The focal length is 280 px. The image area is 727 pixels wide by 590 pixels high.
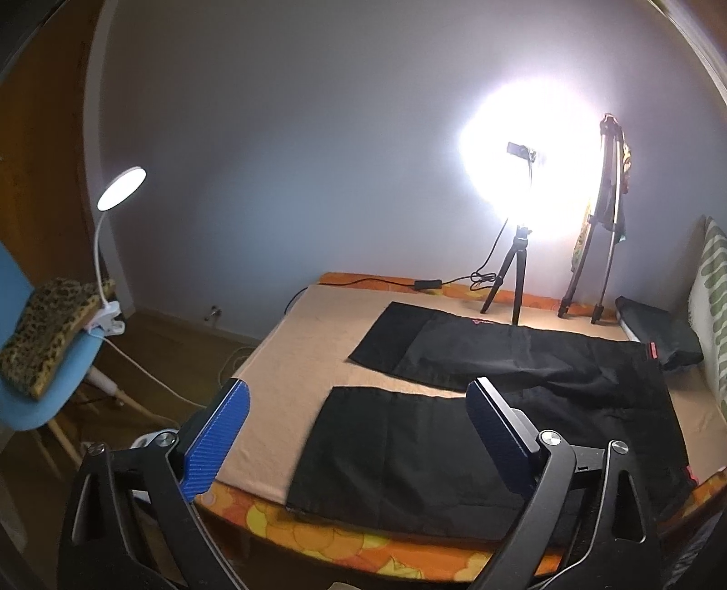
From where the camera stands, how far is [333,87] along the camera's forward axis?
0.476m

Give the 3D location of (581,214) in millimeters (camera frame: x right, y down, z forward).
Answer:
(498, -198, 462)

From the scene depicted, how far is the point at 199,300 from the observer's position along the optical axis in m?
0.959

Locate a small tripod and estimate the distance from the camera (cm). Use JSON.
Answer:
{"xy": [518, 282], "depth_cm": 48.7}

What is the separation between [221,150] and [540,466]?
2.752 ft

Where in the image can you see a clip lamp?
(113, 204)

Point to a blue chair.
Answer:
(63, 390)

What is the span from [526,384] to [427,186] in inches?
16.92

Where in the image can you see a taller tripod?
[606, 197]

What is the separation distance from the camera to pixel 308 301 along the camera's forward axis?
1.990ft

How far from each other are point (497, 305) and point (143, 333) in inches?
56.15

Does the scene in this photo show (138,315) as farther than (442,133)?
Yes

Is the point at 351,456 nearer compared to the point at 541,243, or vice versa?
the point at 351,456

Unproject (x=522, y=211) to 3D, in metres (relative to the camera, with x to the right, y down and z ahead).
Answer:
(0.355, -0.201, 0.517)

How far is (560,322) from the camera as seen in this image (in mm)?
511

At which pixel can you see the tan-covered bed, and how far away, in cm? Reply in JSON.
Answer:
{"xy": [291, 363], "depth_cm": 43.8}

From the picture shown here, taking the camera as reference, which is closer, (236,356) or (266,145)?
(266,145)

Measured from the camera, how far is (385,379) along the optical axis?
1.322 feet

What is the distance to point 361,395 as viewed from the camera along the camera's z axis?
1.197ft

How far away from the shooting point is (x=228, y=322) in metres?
0.965

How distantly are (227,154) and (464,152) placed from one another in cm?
58.7

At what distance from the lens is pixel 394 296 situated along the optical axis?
0.617 m
